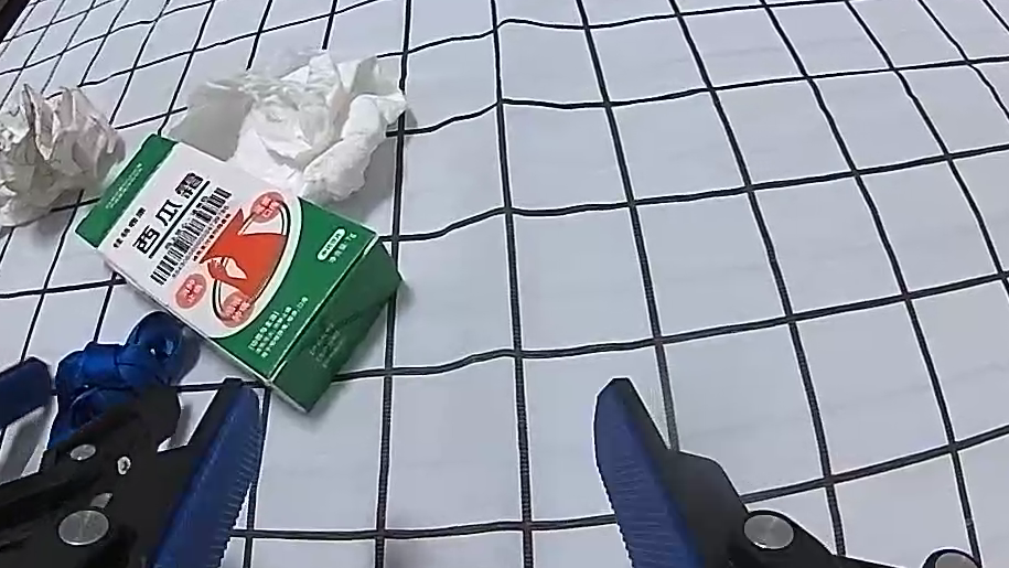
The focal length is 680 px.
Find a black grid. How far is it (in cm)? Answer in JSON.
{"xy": [768, 127], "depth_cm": 20.8}
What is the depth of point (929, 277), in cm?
16.0
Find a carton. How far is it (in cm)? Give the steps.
Pixel: (271, 276)
Endpoints: (188, 325), (286, 190)
Apparent size = sqrt((286 - 188)^2 + (325 - 190)^2) = 167 px
Real size ≈ 5.1 cm
Depth = focal length * real size / apparent size = 680 * 5.1 / 167 = 20.8 cm
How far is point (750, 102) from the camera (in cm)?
21.7
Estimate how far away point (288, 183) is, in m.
0.24
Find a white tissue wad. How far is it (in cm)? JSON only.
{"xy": [39, 151], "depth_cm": 25.4}
